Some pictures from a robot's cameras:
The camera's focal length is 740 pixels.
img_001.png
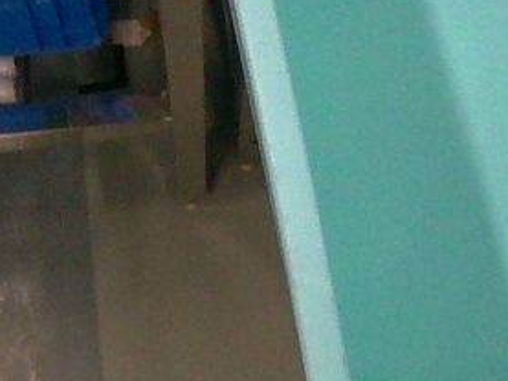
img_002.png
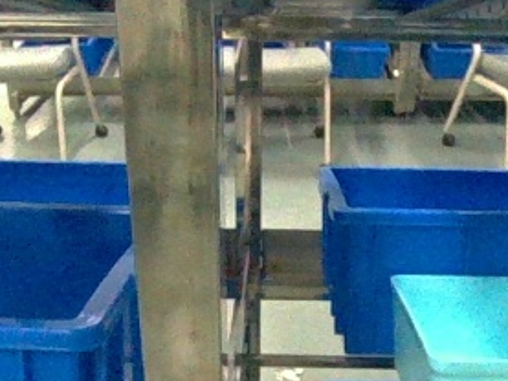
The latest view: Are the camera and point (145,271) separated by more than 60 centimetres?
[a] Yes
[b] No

b

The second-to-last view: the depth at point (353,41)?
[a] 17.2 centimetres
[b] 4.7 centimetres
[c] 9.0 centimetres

a

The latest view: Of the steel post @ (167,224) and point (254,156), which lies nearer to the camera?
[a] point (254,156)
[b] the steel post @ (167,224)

b

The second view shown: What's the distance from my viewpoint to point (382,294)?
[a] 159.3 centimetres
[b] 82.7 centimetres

b

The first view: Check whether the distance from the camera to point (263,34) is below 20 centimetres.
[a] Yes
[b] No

a

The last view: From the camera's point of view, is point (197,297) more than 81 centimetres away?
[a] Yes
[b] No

b

